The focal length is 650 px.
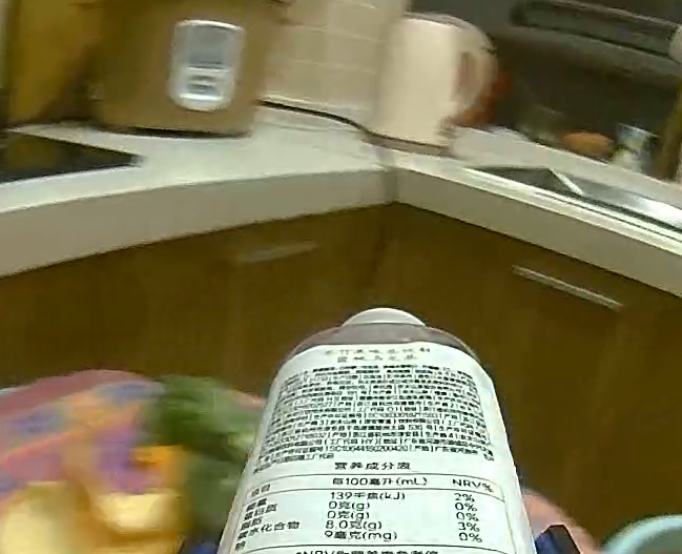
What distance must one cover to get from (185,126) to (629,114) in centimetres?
92.6

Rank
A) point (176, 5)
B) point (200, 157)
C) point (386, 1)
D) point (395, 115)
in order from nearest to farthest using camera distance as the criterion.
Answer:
point (200, 157), point (176, 5), point (395, 115), point (386, 1)

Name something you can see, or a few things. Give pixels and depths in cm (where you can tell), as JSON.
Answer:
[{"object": "bin", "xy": [653, 539], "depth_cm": 43.2}, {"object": "L-shaped counter", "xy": [274, 161]}]

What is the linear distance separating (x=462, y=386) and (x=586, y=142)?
1324mm

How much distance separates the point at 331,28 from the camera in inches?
51.21

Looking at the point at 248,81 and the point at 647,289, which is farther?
the point at 248,81

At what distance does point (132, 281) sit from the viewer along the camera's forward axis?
57.4 cm

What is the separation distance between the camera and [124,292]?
0.57m

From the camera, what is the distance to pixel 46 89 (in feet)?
3.10

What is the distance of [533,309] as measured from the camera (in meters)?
0.82

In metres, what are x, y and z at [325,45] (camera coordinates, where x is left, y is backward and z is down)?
(0.038, -1.315, -0.493)

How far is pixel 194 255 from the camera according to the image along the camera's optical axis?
63.5cm

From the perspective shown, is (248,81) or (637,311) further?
(248,81)

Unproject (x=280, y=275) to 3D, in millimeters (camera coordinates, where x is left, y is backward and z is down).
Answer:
(71, -758, -2)

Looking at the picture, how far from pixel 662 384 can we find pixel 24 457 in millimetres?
716

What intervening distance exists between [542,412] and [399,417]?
0.78 m

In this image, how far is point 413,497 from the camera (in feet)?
0.33

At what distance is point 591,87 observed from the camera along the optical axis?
131.2cm
